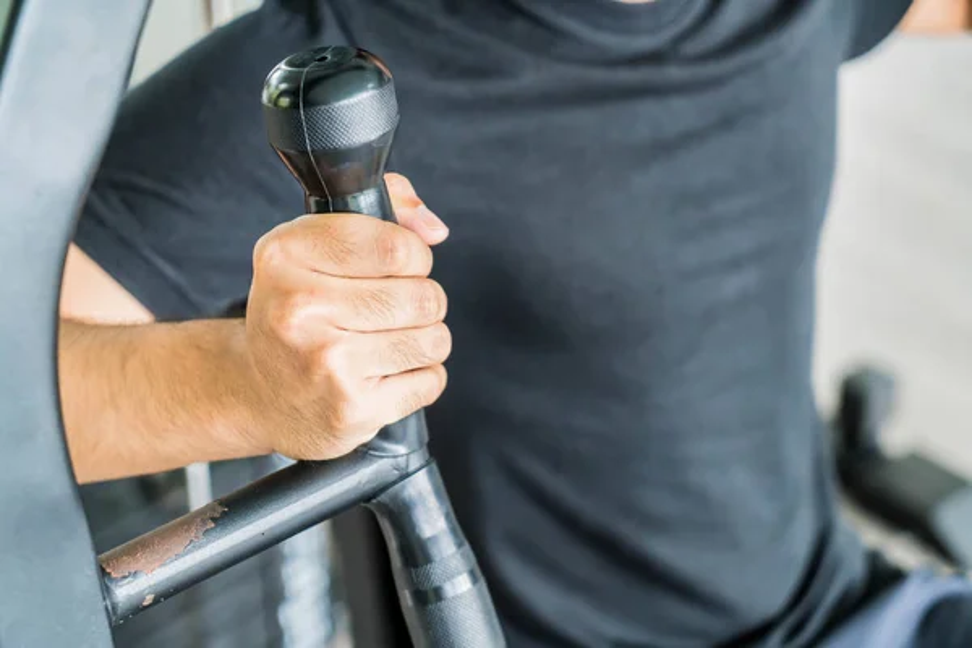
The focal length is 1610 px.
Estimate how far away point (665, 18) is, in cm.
96.3
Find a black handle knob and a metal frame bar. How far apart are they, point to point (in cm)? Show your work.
Black handle knob: at (334, 127), depth ~ 61.1 cm
Metal frame bar: at (245, 527), depth ~ 66.6 cm
Offset in the image plane ~ 16.5 cm
Depth offset = 66.6 - 61.1 = 5.5 cm
Total distance = sqrt(offset in the image plane**2 + depth offset**2) = sqrt(16.5**2 + 5.5**2) = 17.4 cm
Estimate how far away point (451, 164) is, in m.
0.924
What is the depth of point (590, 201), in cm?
95.9
